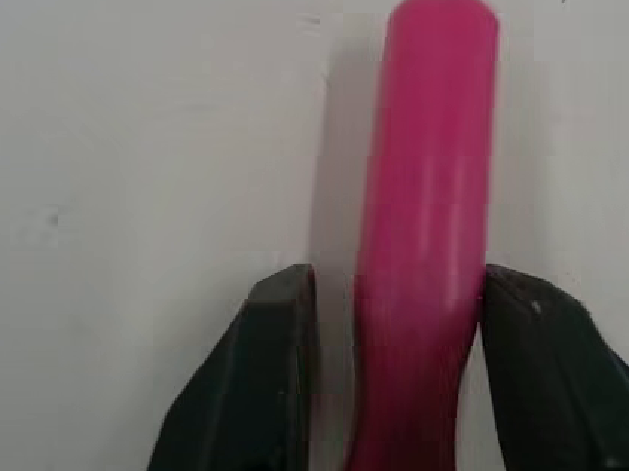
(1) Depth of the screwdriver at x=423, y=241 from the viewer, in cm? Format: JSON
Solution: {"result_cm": 8.8}
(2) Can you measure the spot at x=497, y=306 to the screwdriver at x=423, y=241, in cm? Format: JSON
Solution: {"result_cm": 1.5}
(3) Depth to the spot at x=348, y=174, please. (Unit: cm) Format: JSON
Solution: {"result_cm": 11.1}
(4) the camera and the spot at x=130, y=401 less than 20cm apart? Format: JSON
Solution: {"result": true}
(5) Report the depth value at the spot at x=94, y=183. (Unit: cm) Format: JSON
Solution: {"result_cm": 10.5}
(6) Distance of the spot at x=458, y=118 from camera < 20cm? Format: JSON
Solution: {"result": true}
